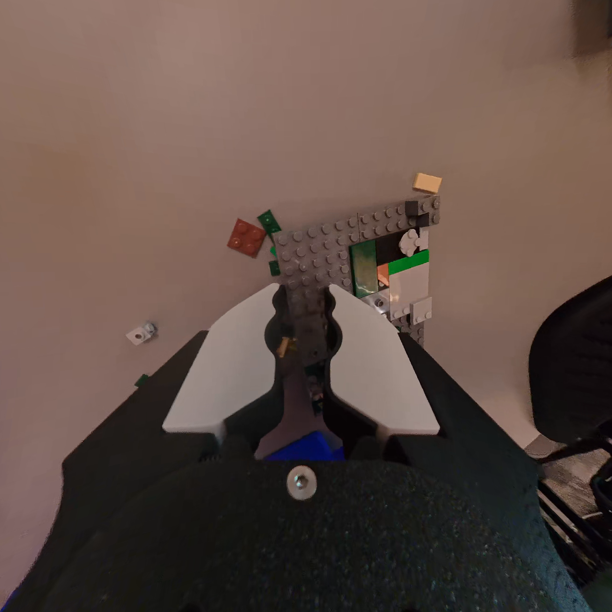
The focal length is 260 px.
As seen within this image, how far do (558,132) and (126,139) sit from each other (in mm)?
244

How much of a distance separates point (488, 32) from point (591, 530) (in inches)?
95.07

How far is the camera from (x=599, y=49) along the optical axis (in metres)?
0.15

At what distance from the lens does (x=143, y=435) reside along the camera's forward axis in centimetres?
6.0

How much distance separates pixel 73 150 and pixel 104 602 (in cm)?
15.4

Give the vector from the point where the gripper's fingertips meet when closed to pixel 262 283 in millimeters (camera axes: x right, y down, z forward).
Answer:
(-25, -4, 12)

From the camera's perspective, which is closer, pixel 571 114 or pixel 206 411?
pixel 206 411

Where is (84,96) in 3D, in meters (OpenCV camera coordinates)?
(-0.093, -0.088, 0.108)

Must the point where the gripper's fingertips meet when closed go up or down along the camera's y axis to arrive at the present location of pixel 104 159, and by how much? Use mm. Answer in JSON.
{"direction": "up", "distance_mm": 57}

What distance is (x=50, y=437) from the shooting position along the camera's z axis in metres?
0.16

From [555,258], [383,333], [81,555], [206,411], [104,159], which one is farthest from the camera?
[555,258]

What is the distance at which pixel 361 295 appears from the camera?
0.16 meters

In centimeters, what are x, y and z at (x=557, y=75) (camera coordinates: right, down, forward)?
(14.3, -13.1, 14.6)

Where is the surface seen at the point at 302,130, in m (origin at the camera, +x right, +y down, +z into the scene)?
(-0.002, -0.089, 0.130)

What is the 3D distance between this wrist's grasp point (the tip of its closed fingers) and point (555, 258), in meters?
0.20

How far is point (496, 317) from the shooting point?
0.21m

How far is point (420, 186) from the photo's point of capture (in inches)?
5.92

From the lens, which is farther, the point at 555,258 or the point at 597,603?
the point at 597,603

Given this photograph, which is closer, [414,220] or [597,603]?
[414,220]

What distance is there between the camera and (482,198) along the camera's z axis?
166mm

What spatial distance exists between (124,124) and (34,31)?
3.7 cm

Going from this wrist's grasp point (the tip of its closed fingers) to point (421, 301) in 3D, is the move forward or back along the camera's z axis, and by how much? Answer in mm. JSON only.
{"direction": "forward", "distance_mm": 32}

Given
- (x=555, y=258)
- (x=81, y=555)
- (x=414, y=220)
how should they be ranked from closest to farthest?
(x=81, y=555) < (x=414, y=220) < (x=555, y=258)

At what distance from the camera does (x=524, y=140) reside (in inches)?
6.17

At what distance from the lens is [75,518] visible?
0.154 feet

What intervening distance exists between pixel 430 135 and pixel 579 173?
0.391 ft

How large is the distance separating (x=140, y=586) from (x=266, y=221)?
13.3 cm
